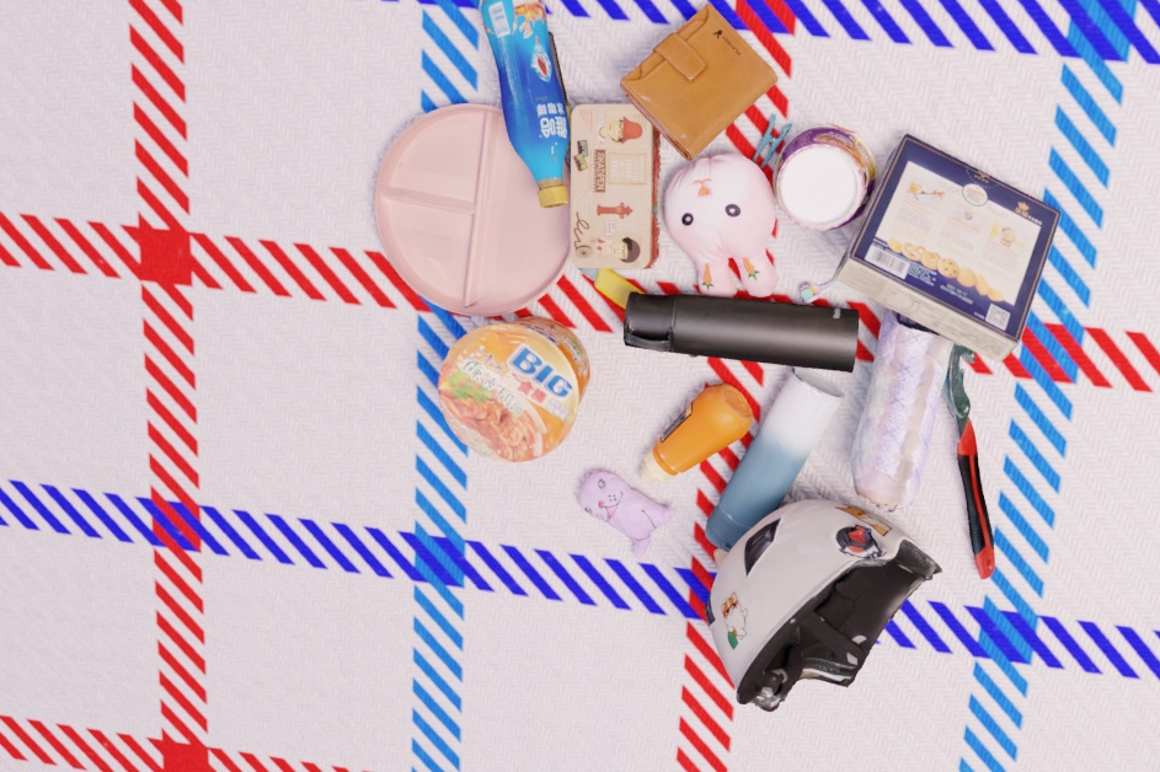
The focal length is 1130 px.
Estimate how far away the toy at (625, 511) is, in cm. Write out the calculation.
Edges: (584, 474), (655, 531)
Physical size parallel to the image plane ~ 10.3 cm
Apparent size = sqrt((655 - 584)**2 + (531 - 474)**2) = 91 px
Depth = focal length * physical size / apparent size = 1130 * 10.3 / 91 = 127.9 cm
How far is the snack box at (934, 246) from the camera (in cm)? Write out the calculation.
Edges: (868, 207), (1035, 291)
Physical size parallel to the image plane ~ 18.3 cm
Apparent size = sqrt((1035 - 868)**2 + (291 - 207)**2) = 187 px
Depth = focal length * physical size / apparent size = 1130 * 18.3 / 187 = 110.6 cm
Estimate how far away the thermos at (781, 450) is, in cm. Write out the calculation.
Edges: (822, 373), (721, 550)
Physical size parallel to the image plane ~ 22.2 cm
Apparent size = sqrt((822 - 721)**2 + (550 - 373)**2) = 204 px
Depth = focal length * physical size / apparent size = 1130 * 22.2 / 204 = 123.0 cm
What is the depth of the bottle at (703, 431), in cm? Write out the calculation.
Edges: (645, 481), (737, 389)
Physical size parallel to the image plane ~ 14.3 cm
Apparent size = sqrt((737 - 645)**2 + (481 - 389)**2) = 130 px
Depth = focal length * physical size / apparent size = 1130 * 14.3 / 130 = 124.3 cm
